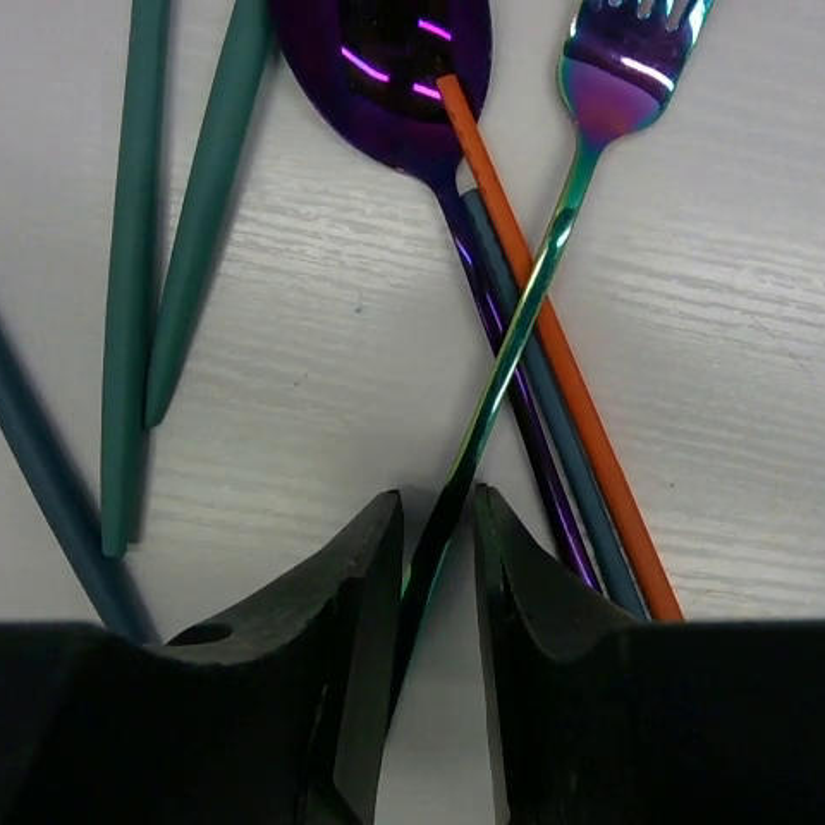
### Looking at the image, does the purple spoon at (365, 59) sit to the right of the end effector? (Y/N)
N

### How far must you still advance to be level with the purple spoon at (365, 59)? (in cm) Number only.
5.5

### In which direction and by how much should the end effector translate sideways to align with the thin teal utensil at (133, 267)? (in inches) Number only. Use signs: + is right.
-2.4

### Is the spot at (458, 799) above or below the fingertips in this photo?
below

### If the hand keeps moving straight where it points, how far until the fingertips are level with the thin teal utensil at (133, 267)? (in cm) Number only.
3.1

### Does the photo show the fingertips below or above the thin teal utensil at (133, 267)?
below

